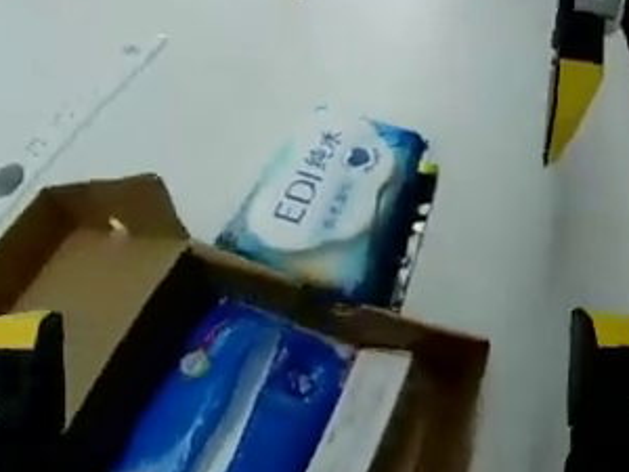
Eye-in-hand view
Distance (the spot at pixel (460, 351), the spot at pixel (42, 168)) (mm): 376
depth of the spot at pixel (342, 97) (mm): 405
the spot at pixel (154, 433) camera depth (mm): 197
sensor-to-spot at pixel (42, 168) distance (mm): 360
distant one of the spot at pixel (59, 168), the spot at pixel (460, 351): spot at pixel (59, 168)
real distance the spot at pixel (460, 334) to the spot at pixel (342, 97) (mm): 281
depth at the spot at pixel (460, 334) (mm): 188
